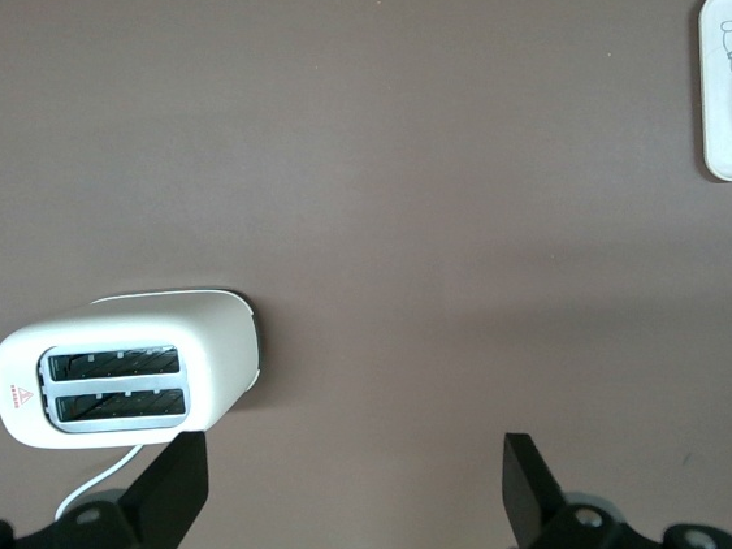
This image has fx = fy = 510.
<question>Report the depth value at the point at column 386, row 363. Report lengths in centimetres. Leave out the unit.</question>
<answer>63.2</answer>
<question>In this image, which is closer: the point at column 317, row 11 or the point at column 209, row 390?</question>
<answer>point at column 209, row 390</answer>
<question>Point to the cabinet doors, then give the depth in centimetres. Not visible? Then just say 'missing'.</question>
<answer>missing</answer>
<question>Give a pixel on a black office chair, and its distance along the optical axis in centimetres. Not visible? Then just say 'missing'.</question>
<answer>missing</answer>
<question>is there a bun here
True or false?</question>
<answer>false</answer>
